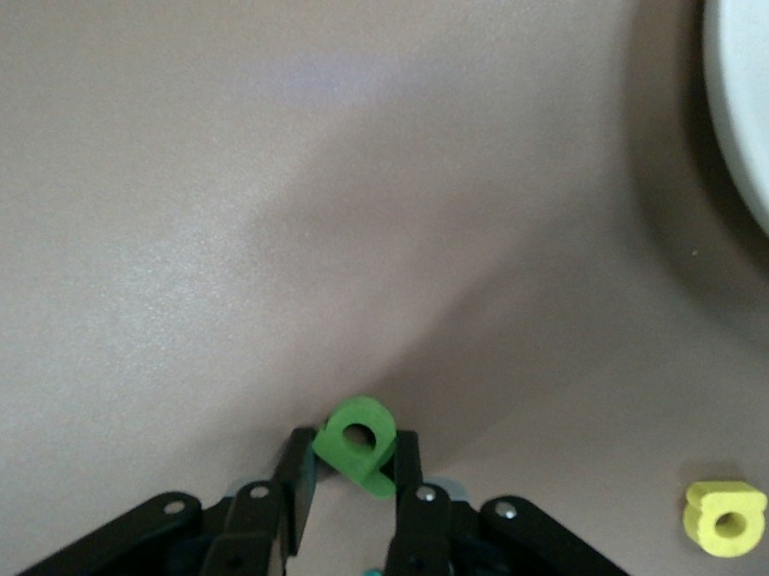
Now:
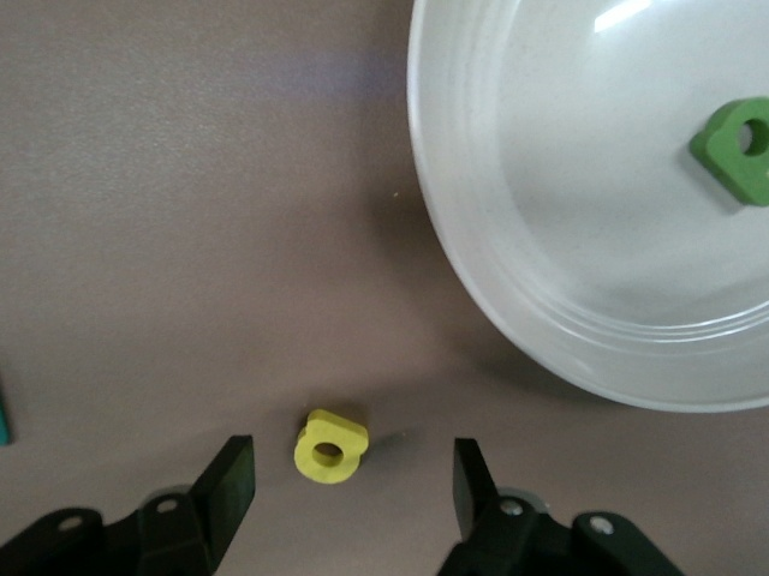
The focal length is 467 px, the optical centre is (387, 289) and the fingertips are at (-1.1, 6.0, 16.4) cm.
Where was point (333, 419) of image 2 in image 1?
[723, 487]
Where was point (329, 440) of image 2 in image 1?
[728, 510]
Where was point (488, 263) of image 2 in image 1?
out of view
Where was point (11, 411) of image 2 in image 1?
out of view
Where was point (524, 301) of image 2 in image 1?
out of view
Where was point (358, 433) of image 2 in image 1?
[752, 491]
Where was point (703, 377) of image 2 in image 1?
out of view
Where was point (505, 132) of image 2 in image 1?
out of view
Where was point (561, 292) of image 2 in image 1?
out of view
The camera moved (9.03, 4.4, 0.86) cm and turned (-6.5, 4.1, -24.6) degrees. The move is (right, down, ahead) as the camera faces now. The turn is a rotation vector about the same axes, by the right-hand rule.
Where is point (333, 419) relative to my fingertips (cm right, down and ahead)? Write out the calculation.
Match in image 1: (723, 487)
Lens distortion: small
With the camera's turn undone = (723, 487) rotated by (6.5, -4.1, 24.6) degrees = (570, 525)
Disparity in x = 570 − 333 = 237 px
Pixels from centre = 570 − 387 = 183 px
Depth = (focal length × move right − pixels from centre × move ahead) / disparity = (467 × 9.03 − 183 × 0.86) / 237 = (4217.01 − 157.38) / 237 = 4059.63 / 237 = 17.1 cm
Right of the camera = (x − centre x) × depth / focal length = (333 − 387) × 17.1 / 467 = -2.0 cm
Down from the camera = (y − centre y) × depth / focal length = (419 − 289) × 17.1 / 467 = 4.8 cm
Offset = (right, down, depth) − fingertips = (-2.0, 4.8, 17.1) − (-1.1, 6.0, 16.4) = (-0.9, -1.2, 0.7) cm
Is that point where the fingertips would close? maybe
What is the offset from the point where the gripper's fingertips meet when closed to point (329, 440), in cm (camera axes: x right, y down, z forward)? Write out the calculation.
Match in image 1: (728, 510)
Lens distortion: small
With the camera's turn undone = (728, 510) rotated by (6.5, -4.1, 24.6) degrees = (564, 544)
Disparity in x = 564 − 329 = 235 px
Pixels from centre = 564 − 387 = 177 px
Depth = (focal length × move right − pixels from centre × move ahead) / disparity = (467 × 9.03 − 177 × 0.86) / 235 = (4217.01 − 152.22) / 235 = 4064.79 / 235 = 17.3 cm
Right of the camera = (x − centre x) × depth / focal length = (329 − 387) × 17.3 / 467 = -2.1 cm
Down from the camera = (y − centre y) × depth / focal length = (440 − 289) × 17.3 / 467 = 5.6 cm
Offset = (right, down, depth) − fingertips = (-2.1, 5.6, 17.3) − (-1.1, 6.0, 16.4) = (-1.0, -0.4, 0.9) cm
Is that point where the fingertips would close? maybe
